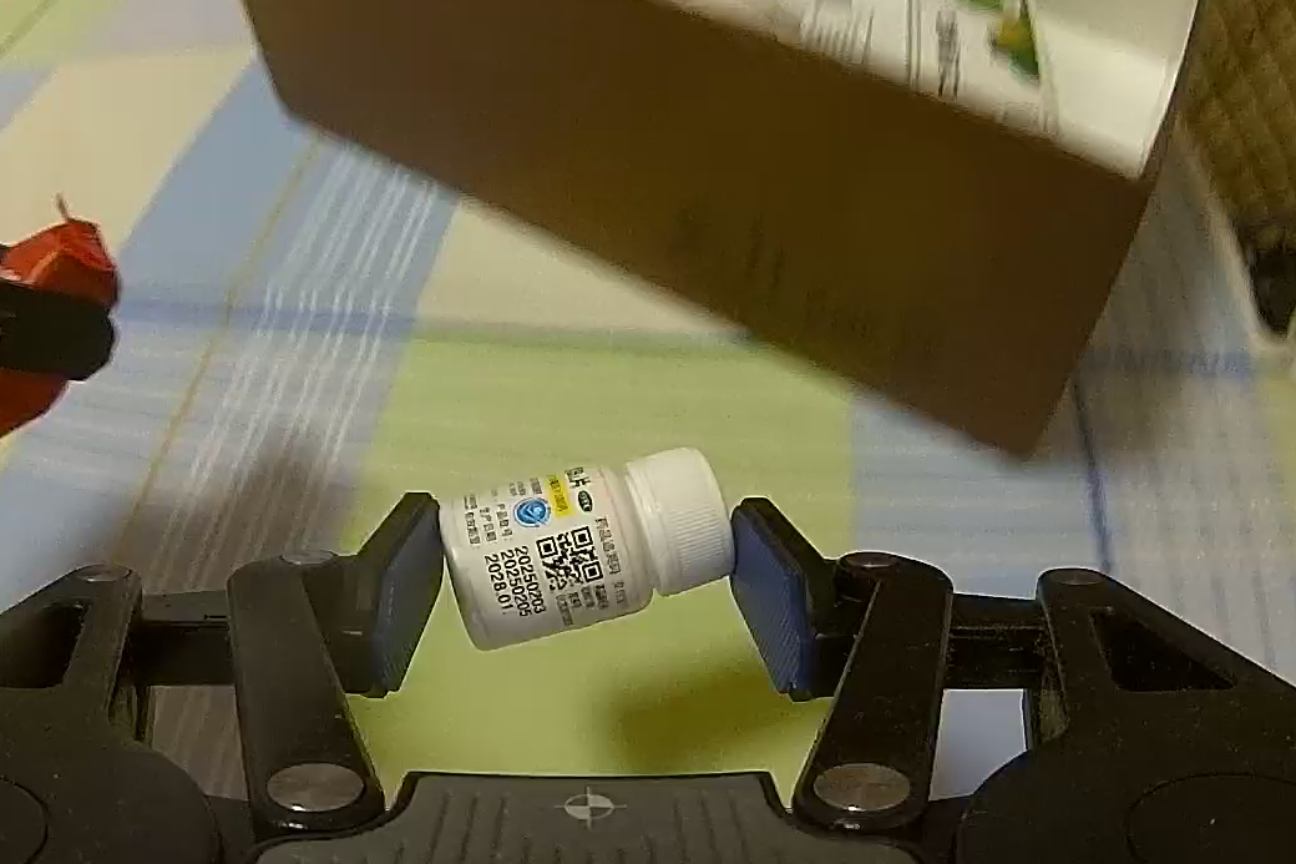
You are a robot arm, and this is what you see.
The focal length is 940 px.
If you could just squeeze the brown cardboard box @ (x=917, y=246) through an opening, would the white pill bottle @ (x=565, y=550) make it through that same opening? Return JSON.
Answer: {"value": "yes"}
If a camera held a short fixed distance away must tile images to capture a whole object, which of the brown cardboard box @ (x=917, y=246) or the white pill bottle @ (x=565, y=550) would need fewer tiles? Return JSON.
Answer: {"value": "the white pill bottle"}
